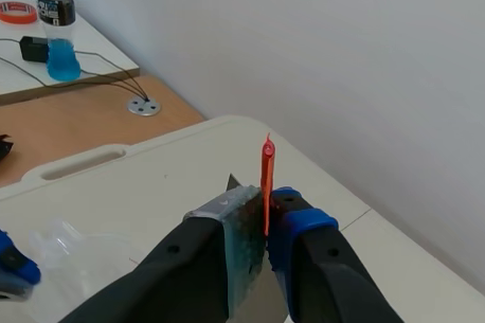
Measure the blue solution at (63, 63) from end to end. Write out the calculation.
Actual size ≈ 9.2 cm
Opposite edges: (63, 39), (63, 81)
Apparent size = 81 - 39 = 42 px
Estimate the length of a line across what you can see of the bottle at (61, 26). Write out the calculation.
Actual size ≈ 6.0 cm
Opposite edges: (44, 28), (73, 25)
Apparent size = sqrt((73 - 44)^2 + (28 - 25)^2) = 29 px
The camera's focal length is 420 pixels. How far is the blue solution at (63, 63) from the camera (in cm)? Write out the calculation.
Distance = focal length * actual size / apparent size = 420 * 9.2 / 42 = 92.0 cm
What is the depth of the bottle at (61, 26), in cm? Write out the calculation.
Distance = focal length * actual size / apparent size = 420 * 6.0 / 29 = 86.9 cm
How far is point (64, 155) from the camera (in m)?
0.802
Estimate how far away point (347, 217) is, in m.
0.570
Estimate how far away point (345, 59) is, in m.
0.686
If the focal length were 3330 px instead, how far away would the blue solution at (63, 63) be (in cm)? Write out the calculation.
Distance = focal length * actual size / apparent size = 3330 * 9.2 / 42 = 729.4 cm
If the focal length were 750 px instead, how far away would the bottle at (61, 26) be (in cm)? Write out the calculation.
Distance = focal length * actual size / apparent size = 750 * 6.0 / 29 = 155.2 cm
